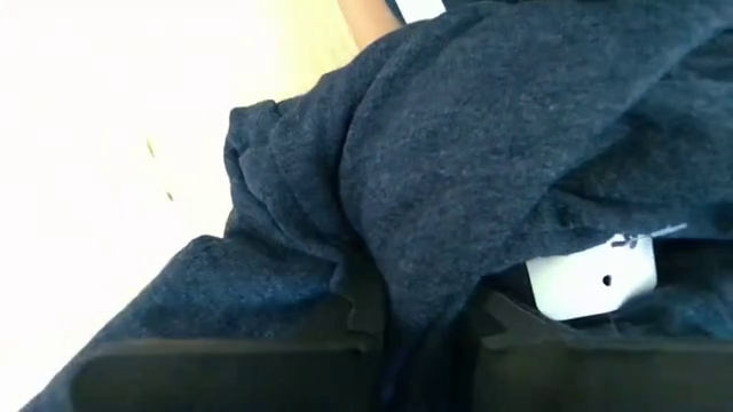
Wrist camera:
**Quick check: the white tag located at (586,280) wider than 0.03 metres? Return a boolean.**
False

